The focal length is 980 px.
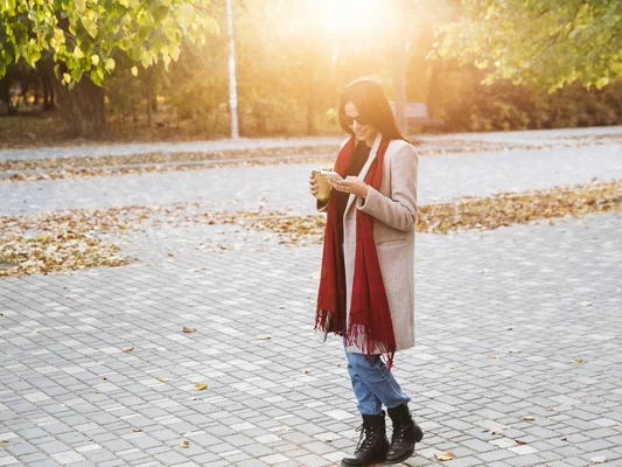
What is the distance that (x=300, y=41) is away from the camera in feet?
120

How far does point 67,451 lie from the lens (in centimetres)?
519

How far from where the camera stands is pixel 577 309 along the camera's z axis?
8.38 metres

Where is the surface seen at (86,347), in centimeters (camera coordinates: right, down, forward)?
(-170, 87, 745)

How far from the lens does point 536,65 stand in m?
14.6

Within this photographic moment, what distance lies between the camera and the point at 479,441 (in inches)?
206

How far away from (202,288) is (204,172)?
13.3 meters

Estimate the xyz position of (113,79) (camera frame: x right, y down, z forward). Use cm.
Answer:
(-710, -553, 3524)

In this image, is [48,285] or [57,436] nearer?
[57,436]

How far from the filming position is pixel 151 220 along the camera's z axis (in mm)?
14551

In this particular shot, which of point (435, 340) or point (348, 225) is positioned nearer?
point (348, 225)

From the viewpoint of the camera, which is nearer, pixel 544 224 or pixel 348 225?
pixel 348 225

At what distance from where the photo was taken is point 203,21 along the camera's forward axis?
26.8 ft

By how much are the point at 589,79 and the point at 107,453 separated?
1196 centimetres

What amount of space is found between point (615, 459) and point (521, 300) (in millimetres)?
3963

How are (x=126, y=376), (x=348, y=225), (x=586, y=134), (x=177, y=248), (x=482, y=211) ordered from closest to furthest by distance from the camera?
(x=348, y=225) < (x=126, y=376) < (x=177, y=248) < (x=482, y=211) < (x=586, y=134)

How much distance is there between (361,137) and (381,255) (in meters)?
0.59

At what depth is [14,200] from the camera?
1726 centimetres

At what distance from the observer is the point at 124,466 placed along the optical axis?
16.3ft

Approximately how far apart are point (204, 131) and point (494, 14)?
78.6 ft

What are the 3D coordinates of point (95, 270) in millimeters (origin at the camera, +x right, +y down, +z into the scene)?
(-2354, 401, 10676)

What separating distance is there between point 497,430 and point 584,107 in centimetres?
3794

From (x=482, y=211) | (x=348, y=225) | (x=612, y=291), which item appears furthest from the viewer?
(x=482, y=211)
